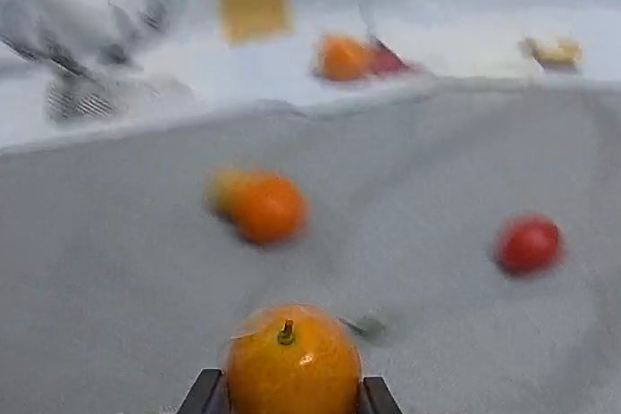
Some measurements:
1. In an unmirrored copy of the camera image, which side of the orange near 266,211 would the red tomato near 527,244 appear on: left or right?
right
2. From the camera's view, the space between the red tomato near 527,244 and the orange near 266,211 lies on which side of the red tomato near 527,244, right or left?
left
